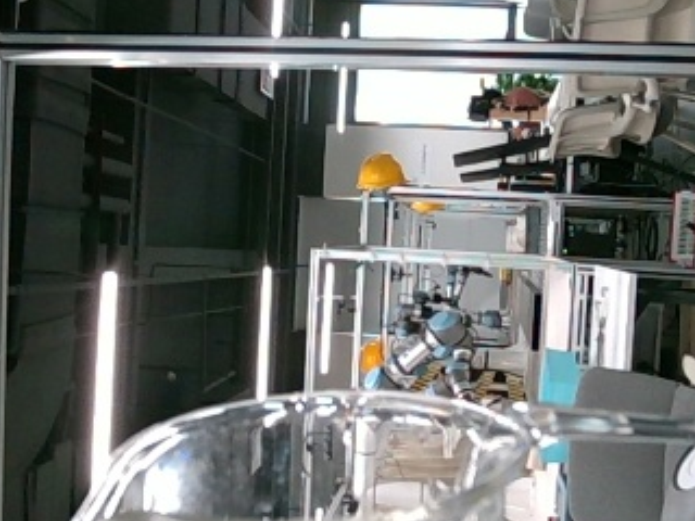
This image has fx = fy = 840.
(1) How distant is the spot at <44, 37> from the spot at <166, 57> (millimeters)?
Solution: 185 mm.
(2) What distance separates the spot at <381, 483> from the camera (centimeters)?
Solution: 14.1 cm.
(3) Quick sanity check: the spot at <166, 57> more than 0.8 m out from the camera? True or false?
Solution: True.
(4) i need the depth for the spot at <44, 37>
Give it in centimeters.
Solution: 128.6 cm.
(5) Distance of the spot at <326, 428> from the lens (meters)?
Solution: 0.140 m.
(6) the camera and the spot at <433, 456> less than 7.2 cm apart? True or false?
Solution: False.
